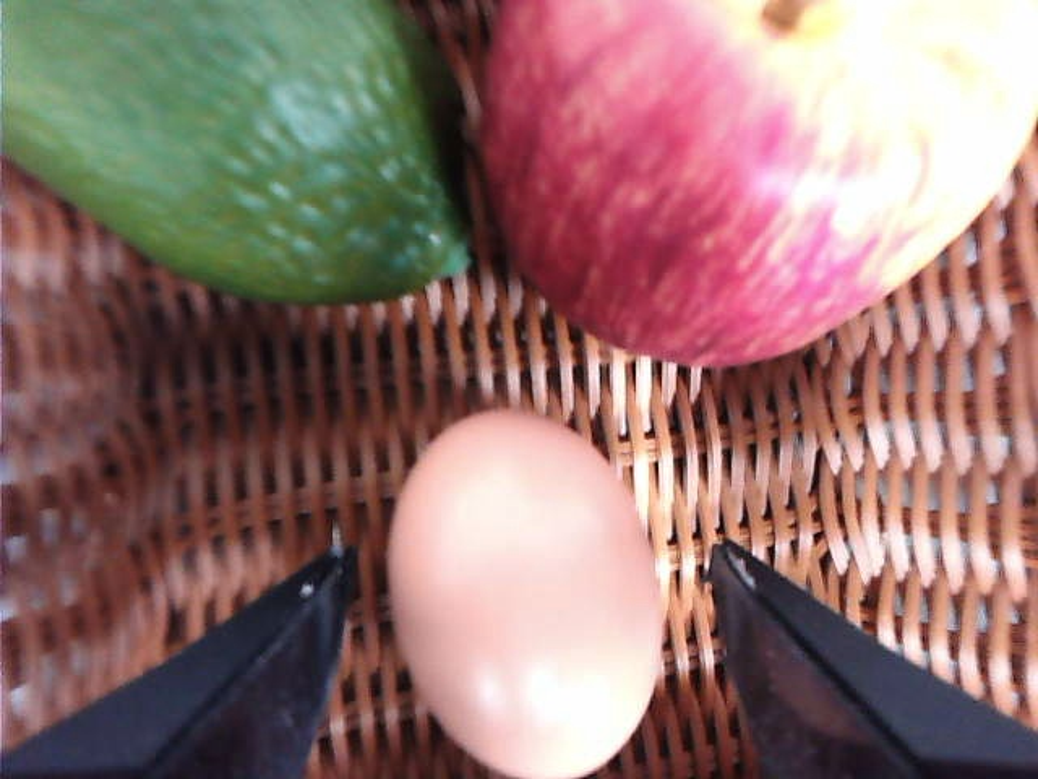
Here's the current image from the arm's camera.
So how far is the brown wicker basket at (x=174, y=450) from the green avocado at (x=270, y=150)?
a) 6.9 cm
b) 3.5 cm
a
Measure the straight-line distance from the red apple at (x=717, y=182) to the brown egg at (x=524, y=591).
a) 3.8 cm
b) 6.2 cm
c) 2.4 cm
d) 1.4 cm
b
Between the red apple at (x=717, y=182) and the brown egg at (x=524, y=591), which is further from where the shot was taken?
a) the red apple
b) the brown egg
b
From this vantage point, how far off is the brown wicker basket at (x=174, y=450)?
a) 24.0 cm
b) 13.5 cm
b
